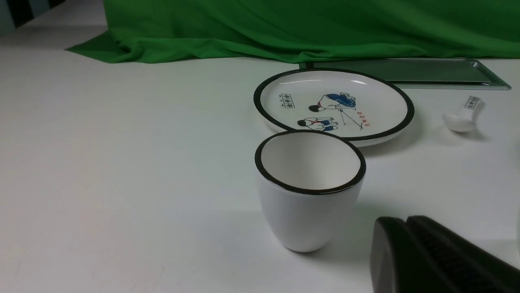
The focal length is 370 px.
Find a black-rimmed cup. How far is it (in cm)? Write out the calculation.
Location: (311, 166)
Edge pixels: (307, 130), (318, 248)
Apparent size = √((318 - 307)² + (248 - 130)²) = 119 px
Actual size ≈ 8.9 cm
Depth = focal length · actual size / apparent size = 370 · 8.9 / 119 = 27.7 cm
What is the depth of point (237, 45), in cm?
61.9
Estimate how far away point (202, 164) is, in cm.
38.2
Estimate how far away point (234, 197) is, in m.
0.341
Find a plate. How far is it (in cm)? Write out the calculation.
Location: (340, 102)
Edge pixels: (256, 90), (411, 119)
Apparent size = √((411 - 256)² + (119 - 90)²) = 158 px
Actual size ≈ 18.9 cm
Depth = focal length · actual size / apparent size = 370 · 18.9 / 158 = 44.3 cm
